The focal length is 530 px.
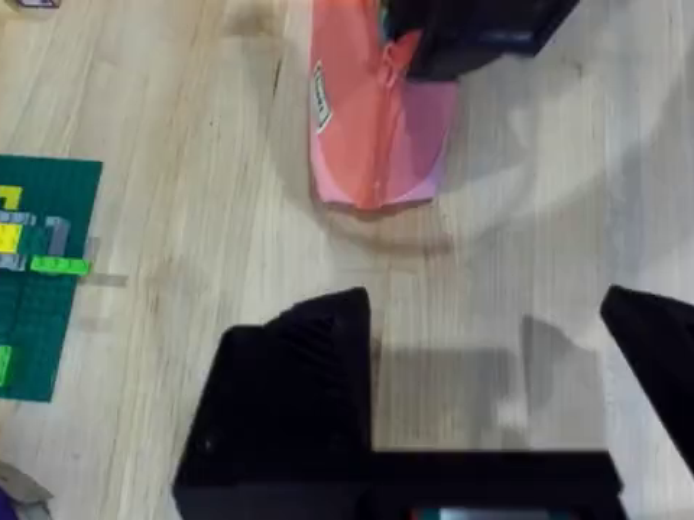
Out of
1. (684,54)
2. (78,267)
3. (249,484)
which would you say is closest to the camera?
(249,484)

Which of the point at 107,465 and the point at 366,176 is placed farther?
the point at 107,465

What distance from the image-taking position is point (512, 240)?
1.099 ft

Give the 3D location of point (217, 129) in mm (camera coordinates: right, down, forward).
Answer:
(-89, -91, 370)

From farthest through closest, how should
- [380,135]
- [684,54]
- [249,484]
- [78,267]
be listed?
[684,54] → [78,267] → [380,135] → [249,484]

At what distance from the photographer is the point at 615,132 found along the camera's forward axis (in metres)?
0.348

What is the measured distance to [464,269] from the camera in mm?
333

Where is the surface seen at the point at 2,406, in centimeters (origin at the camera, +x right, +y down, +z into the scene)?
(-21.4, 9.1, 33.5)

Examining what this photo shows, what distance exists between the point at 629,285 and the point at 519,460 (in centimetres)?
27.0

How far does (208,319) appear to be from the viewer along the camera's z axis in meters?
0.338

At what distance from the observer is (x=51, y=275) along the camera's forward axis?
0.350 m

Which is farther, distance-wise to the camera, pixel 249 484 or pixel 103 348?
pixel 103 348

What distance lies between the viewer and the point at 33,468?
32.4 cm

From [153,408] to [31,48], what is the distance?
281 millimetres

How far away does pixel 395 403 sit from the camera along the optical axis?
1.039 ft

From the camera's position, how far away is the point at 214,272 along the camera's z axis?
13.59 inches

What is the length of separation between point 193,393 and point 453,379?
16.0cm

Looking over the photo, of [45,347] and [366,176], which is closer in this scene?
[366,176]

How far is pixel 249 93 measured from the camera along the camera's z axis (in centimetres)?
37.5

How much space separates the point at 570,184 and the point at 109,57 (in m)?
0.338

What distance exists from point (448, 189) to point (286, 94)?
132 millimetres

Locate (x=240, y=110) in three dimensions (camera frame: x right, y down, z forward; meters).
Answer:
(-0.074, -0.105, 0.373)

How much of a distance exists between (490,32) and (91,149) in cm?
30.5
